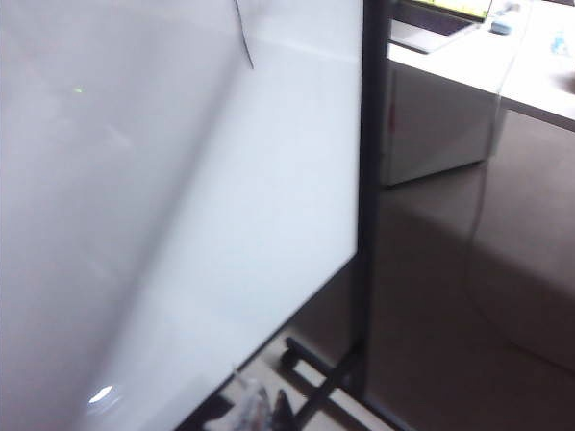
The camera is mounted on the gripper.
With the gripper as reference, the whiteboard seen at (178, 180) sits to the left.
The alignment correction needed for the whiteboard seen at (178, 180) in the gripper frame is 0.111 m to the left and 0.068 m down.
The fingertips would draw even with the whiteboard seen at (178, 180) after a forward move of 0.294 m.
